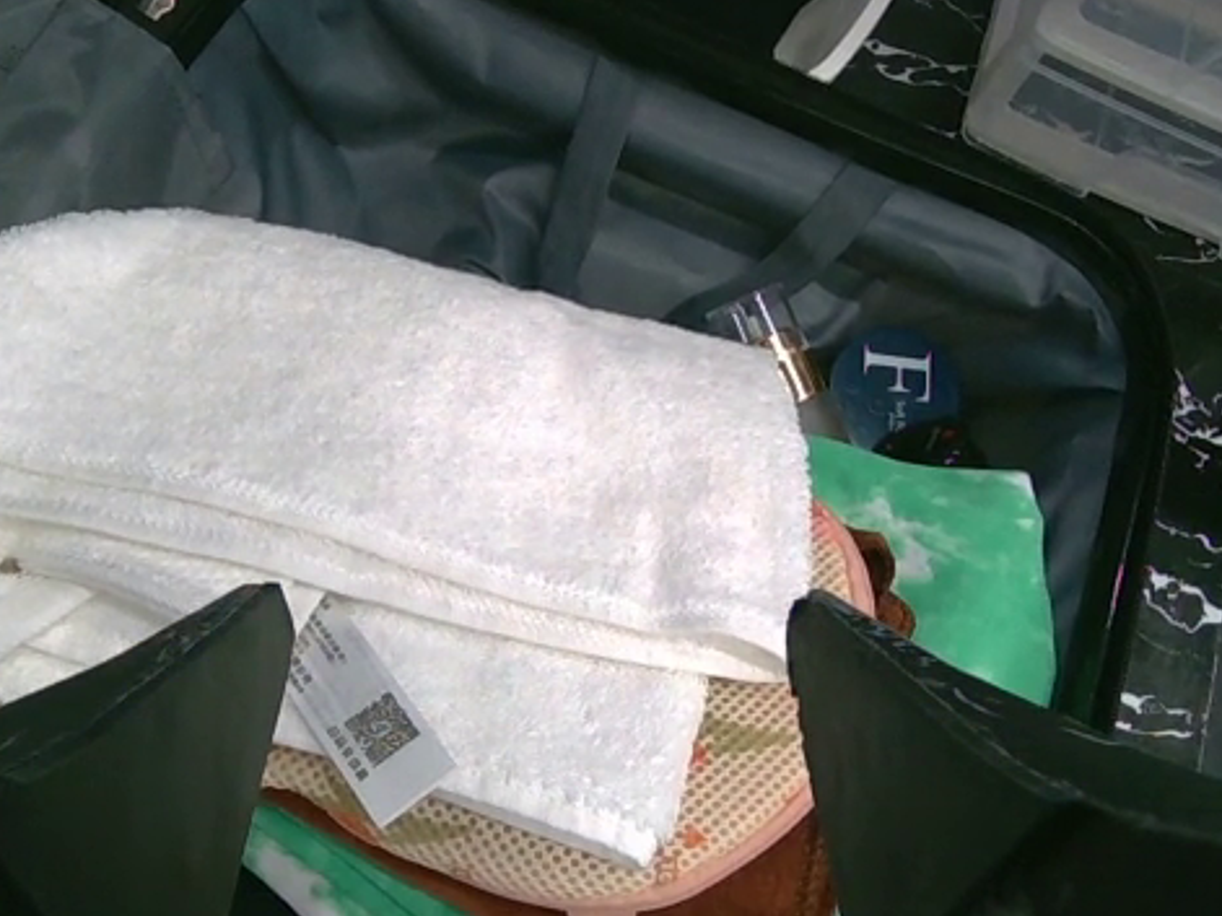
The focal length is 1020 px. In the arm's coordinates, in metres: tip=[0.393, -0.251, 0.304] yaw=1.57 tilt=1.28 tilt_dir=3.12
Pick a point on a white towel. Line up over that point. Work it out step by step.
White towel: pixel (310, 411)
Going straight down, the gripper lands at: (486, 754)
Error right in the picture ≈ -0.057 m
Error up in the picture ≈ 0.101 m
Picture right, in the arm's axes = (cos(yaw), sin(yaw)) = (cos(1.57), sin(1.57)) = (0.001, 1.000)
Picture up, in the arm's axes = (-sin(yaw), cos(yaw)) = (-1.000, 0.001)
Move = error right × picture right + error up × picture up = -0.057 × (0.001, 1.000) + 0.101 × (-1.000, 0.001) = (-0.101, -0.057) m
New position = tip + move = (0.393, -0.251) + (-0.101, -0.057) = (0.292, -0.308) m
Distance to move = √((-0.101)² + (-0.057)²) = 0.116 m
Lined up before the move (within 0.02 m)? 0.116 ≥ 0.02, so no
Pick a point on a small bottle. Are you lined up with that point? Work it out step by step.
Small bottle: pixel (777, 333)
Going straight down, the gripper lands at: (486, 754)
Error right in the picture ≈ 0.121 m
Error up in the picture ≈ 0.191 m
Picture right, in the arm's axes = (cos(yaw), sin(yaw)) = (cos(1.57), sin(1.57)) = (0.001, 1.000)
Picture up, in the arm's axes = (-sin(yaw), cos(yaw)) = (-1.000, 0.001)
Move = error right × picture right + error up × picture up = 0.121 × (0.001, 1.000) + 0.191 × (-1.000, 0.001) = (-0.191, 0.121) m
New position = tip + move = (0.393, -0.251) + (-0.191, 0.121) = (0.202, -0.130) m
Distance to move = √((-0.191)² + 0.121²) = 0.226 m
Lined up (within 0.02 m)? 0.226 ≥ 0.02, so no
